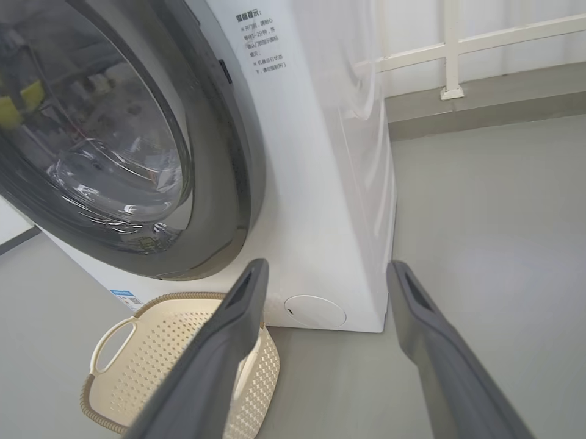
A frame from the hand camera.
| the printed text at column 260, row 39 distance from viewpoint | 0.228 m |
| range to the point at column 350, row 346 | 0.479 m |
| depth of the white railing at column 513, row 37 | 0.740 m |
| the round cap at column 314, row 311 distance to camera | 0.466 m |
| estimated depth of the point at column 319, row 347 | 0.496 m |
| the point at column 12, row 376–the white railing at column 513, row 37 distance | 1.533 m |
